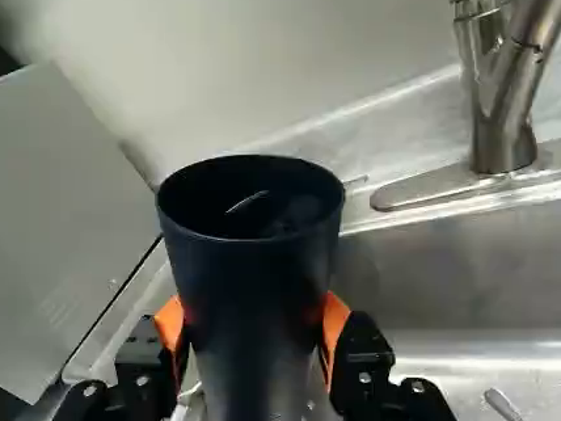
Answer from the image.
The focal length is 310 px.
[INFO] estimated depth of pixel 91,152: 44.4 centimeters
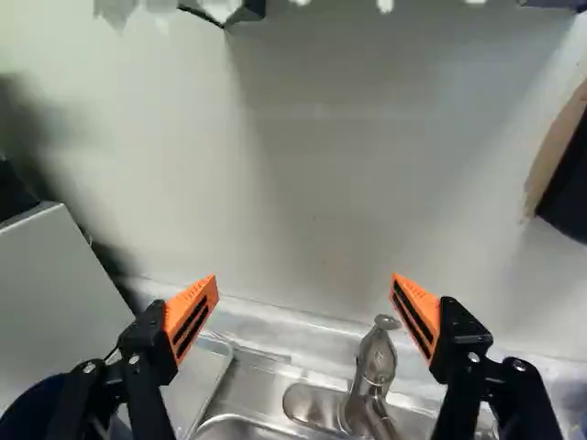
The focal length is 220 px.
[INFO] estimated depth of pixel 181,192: 34.8 centimeters
